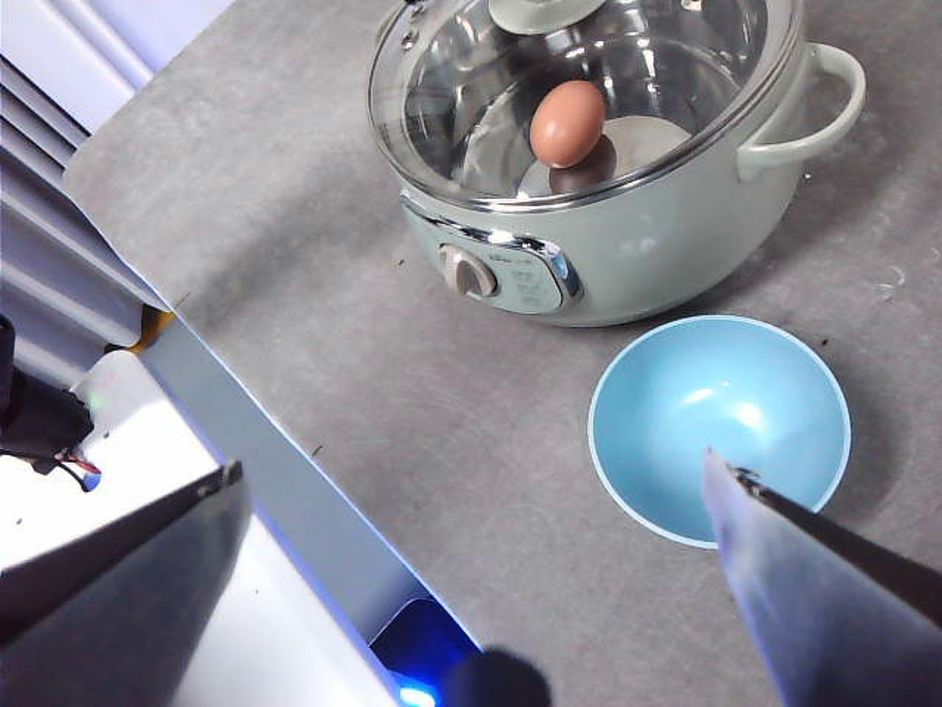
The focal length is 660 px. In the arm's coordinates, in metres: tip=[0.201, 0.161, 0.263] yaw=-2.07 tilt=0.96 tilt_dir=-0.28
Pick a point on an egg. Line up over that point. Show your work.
Egg: pixel (567, 124)
Spot straight below the gripper: (622, 656)
Gap right in the picture ≈ 0.007 m, after correcting for the viewing angle (in raw pixels, the point is left of the landing spot)
Gap up in the picture ≈ 0.283 m
Picture right, in the arm's axes = (cos(yaw), sin(yaw)) = (cos(-2.07), sin(-2.07)) = (-0.479, -0.878)
Picture up, in the arm's axes = (-sin(yaw), cos(yaw)) = (0.878, -0.479)
Move = gap right · picture right + gap up · picture up = 0.007 · (-0.479, -0.878) + 0.283 · (0.878, -0.479) = (0.245, -0.142) m
Goal = tip + move = (0.201, 0.161) + (0.245, -0.142) = (0.446, 0.019) m
Length of the move = √(0.245² + (-0.142)²) = 0.283 m
Lined up to begin with (within 0.02 m)? 0.283 ≥ 0.02, so no
